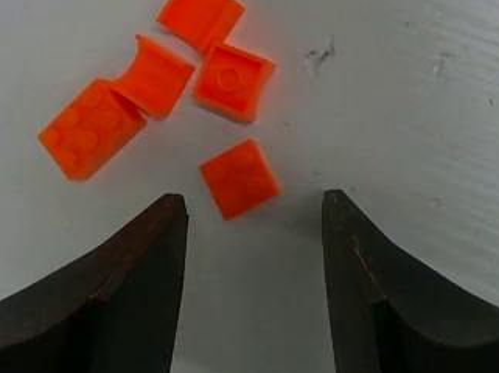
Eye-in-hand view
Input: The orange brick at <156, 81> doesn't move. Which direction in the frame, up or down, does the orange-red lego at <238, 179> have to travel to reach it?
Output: Up
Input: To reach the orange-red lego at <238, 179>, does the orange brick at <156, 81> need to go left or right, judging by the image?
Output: Right
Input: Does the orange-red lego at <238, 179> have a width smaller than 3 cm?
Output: Yes
